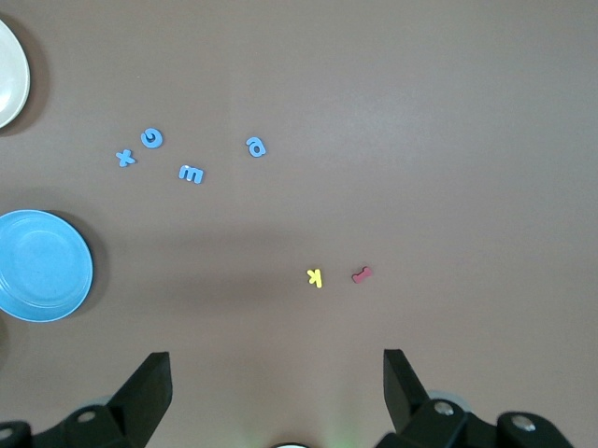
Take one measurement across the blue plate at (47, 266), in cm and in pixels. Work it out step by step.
Real span ≈ 19.3 cm
Opposite edges: (46, 213), (46, 321)
Span in pixels = 321 - 213 = 108 px
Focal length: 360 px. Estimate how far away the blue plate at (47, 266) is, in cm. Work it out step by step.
Depth = focal length * real span / span in pixels = 360 * 19.3 / 108 = 64.3 cm
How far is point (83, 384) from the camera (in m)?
0.67
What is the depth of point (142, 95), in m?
0.59
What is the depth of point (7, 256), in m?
0.62
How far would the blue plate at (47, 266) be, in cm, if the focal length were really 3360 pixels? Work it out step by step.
Depth = focal length * real span / span in pixels = 3360 * 19.3 / 108 = 600.4 cm
